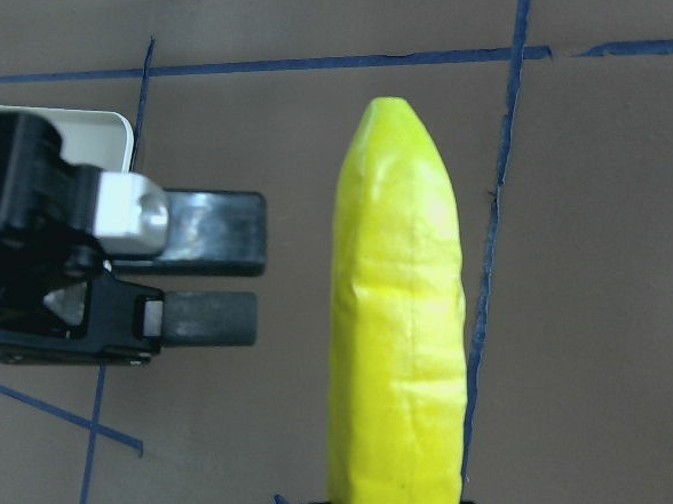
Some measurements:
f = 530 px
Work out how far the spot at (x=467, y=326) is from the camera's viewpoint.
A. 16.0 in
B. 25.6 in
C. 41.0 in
A
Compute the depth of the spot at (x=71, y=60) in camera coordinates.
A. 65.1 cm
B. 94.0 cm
A
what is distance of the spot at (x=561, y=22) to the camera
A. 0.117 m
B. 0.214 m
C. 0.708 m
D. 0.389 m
D
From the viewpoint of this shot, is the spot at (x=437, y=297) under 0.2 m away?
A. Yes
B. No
A
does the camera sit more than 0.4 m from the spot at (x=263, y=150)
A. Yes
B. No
A
